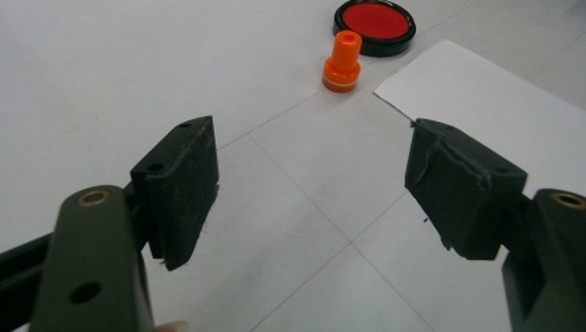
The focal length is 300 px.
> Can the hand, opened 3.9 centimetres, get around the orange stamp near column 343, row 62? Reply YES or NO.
YES.
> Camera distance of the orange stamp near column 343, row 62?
Approx. 20.1 centimetres.
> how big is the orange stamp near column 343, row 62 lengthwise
Approx. 4.0 centimetres.
